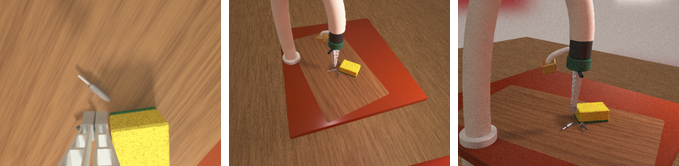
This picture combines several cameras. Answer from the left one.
**Camera distance of the sponge @ column 141, row 140?**
14.6 cm

**In terms of depth, which comes first from the camera: the plug @ column 96, row 89 or pixel column 184, row 114?**
the plug @ column 96, row 89

**Depth comparison between pixel column 41, row 157 and pixel column 112, row 23: which is farther?**
pixel column 41, row 157

**Determine whether pixel column 48, row 7 is located at a distance greater than 10 cm from the camera. Reply YES or NO.**
YES

**What's the distance from my viewpoint to pixel column 28, row 50?**
15.2 cm

**How far is pixel column 39, row 119 from where the picture was taken?**
17.6 cm

**From where this photo was taken, how far away is pixel column 170, row 117?**
18.4 cm

**what's the real distance pixel column 170, row 117 to the plug @ column 96, row 89**
10.5 cm

